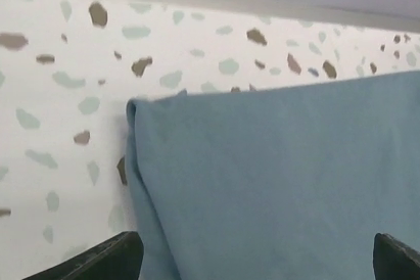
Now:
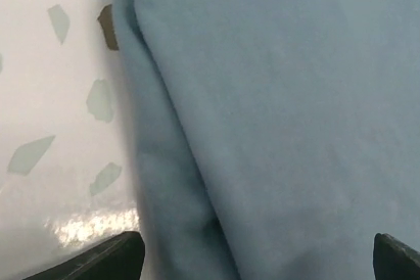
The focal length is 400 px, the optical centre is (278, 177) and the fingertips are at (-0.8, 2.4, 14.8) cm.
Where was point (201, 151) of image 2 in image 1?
[176, 251]
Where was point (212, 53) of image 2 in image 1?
[188, 183]
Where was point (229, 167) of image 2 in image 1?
[197, 260]
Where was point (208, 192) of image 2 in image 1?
[181, 277]
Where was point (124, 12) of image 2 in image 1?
[131, 164]
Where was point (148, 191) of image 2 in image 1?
[144, 278]
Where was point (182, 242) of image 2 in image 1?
out of view
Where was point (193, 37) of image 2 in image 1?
[176, 174]
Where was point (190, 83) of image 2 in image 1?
[172, 205]
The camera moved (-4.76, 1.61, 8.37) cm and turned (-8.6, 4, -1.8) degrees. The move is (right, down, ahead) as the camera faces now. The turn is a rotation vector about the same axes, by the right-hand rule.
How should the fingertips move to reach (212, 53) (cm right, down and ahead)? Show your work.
In image 1: (188, 183)
Lens distortion: small
Corrected for the turn = (188, 183) rotated by (8.6, -4, 1.8) degrees = (158, 119)
Parallax in y = 119 - 53 = 66 px
Pixels from centre = 119 - 177 = -58 px
Depth = (focal length * move down - pixels from centre * move ahead) / parallax = (400 * 1.61 - (-58) * 8.37) / 66 = (644 - (-485.46)) / 66 = 1129.46 / 66 = 17.1 cm
Right of the camera = (x - centre x) * depth / focal length = (212 - 278) * 17.1 / 400 = -2.8 cm
Down from the camera = (y - centre y) * depth / focal length = (53 - 177) * 17.1 / 400 = -5.3 cm
From the fingertips = (right, down, depth) - fingertips = (-2.8, -5.3, 17.1) - (-0.8, 2.4, 14.8) = (-2.0, -7.7, 2.3) cm
Would the fingertips close on that exact spot? no
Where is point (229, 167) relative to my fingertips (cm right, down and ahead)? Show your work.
In image 1: (197, 260)
Lens distortion: small
Corrected for the turn = (197, 260) rotated by (8.6, -4, 1.8) degrees = (168, 197)
Parallax in x = 168 - 229 = -61 px
Pixels from centre = 168 - 278 = -110 px
Depth = (focal length * move right - pixels from centre * move ahead) / parallax = (400 * (-4.76) - (-110) * 8.37) / (-61) = (-1904 - (-920.7)) / (-61) = -983.3 / (-61) = 16.1 cm
Right of the camera = (x - centre x) * depth / focal length = (229 - 278) * 16.1 / 400 = -2.0 cm
Down from the camera = (y - centre y) * depth / focal length = (167 - 177) * 16.1 / 400 = -0.4 cm
From the fingertips = (right, down, depth) - fingertips = (-2.0, -0.4, 16.1) - (-0.8, 2.4, 14.8) = (-1.2, -2.8, 1.3) cm
Would the fingertips close on that exact spot? no
